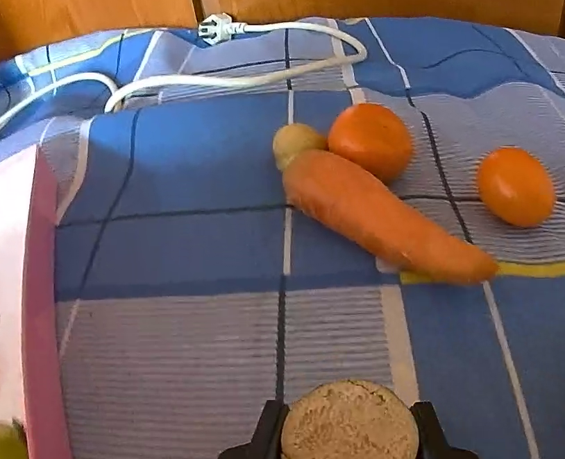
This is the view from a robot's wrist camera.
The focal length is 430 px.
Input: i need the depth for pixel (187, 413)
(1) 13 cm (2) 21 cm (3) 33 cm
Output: (1) 13 cm
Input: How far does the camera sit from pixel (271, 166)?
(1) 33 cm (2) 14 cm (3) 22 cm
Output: (3) 22 cm
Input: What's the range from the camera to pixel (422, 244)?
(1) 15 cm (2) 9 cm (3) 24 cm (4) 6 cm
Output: (1) 15 cm
